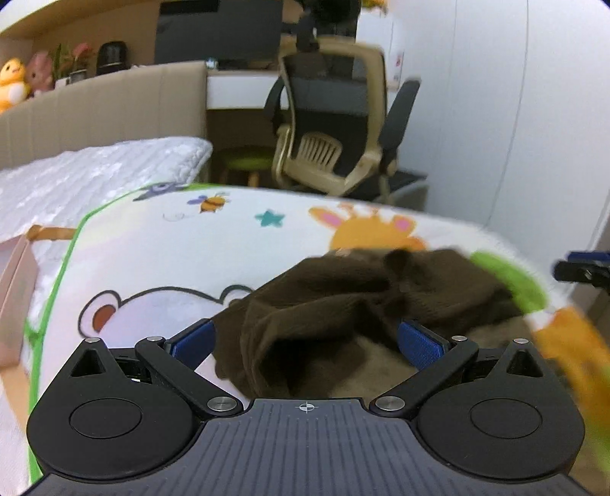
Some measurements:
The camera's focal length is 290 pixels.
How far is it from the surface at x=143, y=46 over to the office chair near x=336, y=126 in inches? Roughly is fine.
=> ~50in
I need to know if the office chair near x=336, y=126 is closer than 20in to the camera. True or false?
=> false
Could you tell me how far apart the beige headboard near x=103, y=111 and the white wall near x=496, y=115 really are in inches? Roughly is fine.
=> ~59in
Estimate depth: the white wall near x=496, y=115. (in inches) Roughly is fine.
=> ~27in
